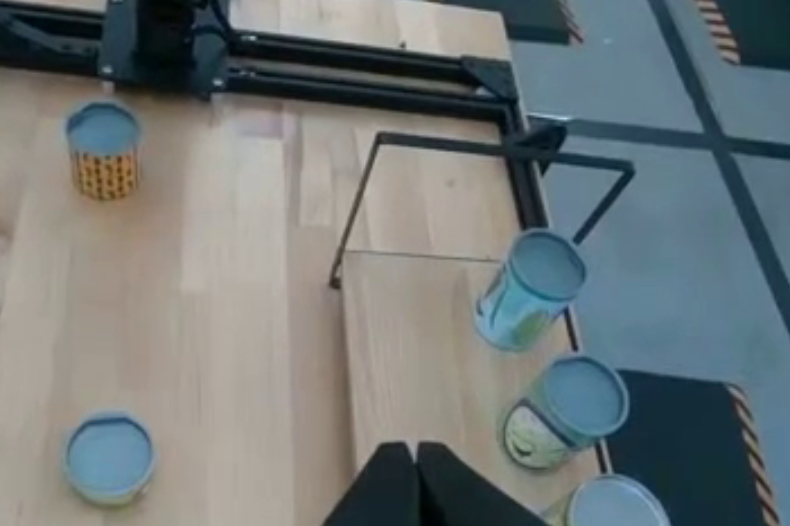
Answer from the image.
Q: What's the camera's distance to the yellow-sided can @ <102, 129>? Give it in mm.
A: Relative to the camera, the yellow-sided can @ <102, 129> sits at a depth of 633 millimeters.
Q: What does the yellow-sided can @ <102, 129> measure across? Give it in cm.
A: The real width of the yellow-sided can @ <102, 129> is roughly 5.4 centimeters.
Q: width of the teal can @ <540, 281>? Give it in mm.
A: A grasp on the teal can @ <540, 281> requires a jaw opening of about 55 millimeters.
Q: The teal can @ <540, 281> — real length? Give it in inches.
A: Tip to tip, the teal can @ <540, 281> measures about 4.0 inches.
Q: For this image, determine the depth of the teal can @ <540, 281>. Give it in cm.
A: The z-distance from the camera to the teal can @ <540, 281> is 55.5 centimeters.
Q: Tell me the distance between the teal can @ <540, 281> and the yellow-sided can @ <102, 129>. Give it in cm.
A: Measured point to point, the teal can @ <540, 281> and the yellow-sided can @ <102, 129> are 39.1 centimeters apart.
